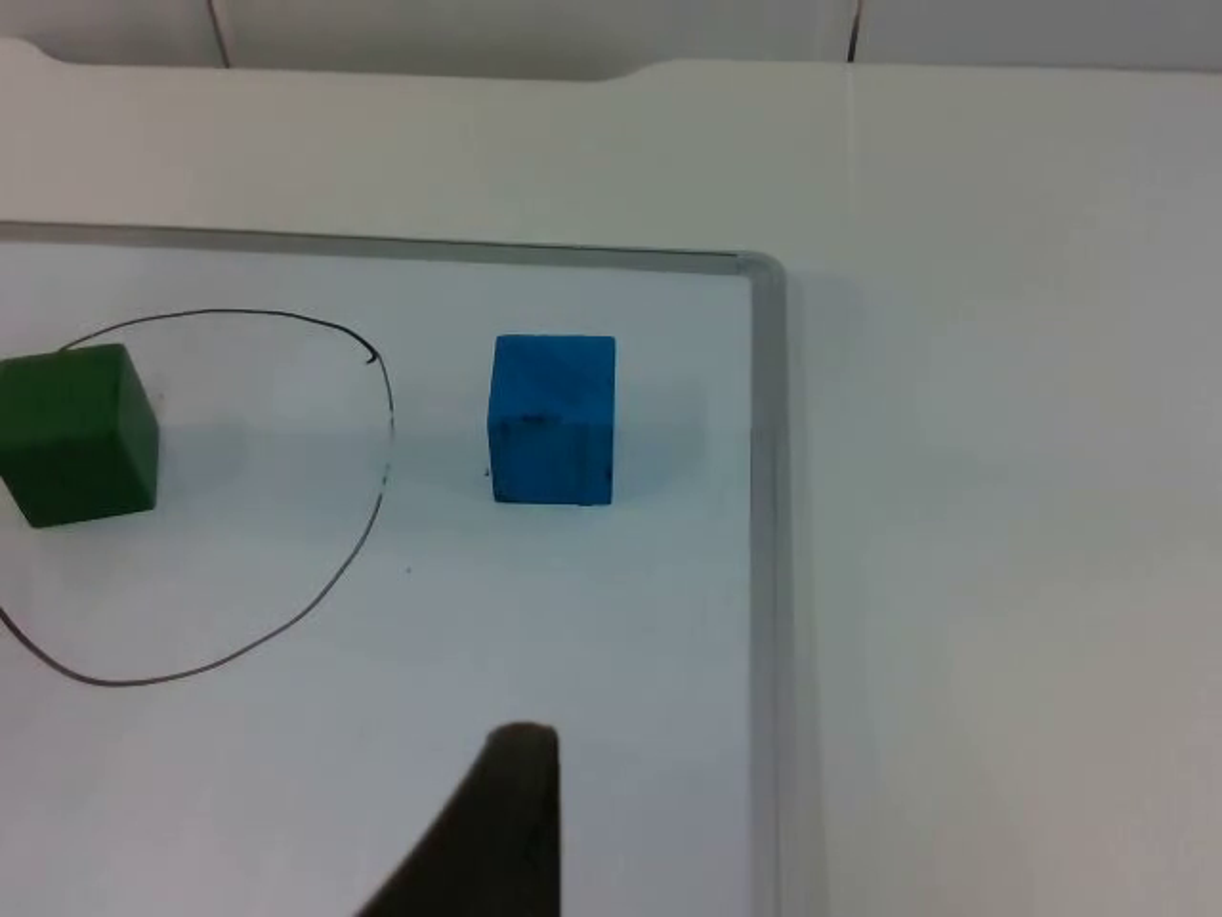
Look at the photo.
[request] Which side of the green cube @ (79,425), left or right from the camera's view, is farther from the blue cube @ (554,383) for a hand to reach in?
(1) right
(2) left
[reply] 2
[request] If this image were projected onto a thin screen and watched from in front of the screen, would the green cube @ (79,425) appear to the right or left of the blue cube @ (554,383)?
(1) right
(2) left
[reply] 2
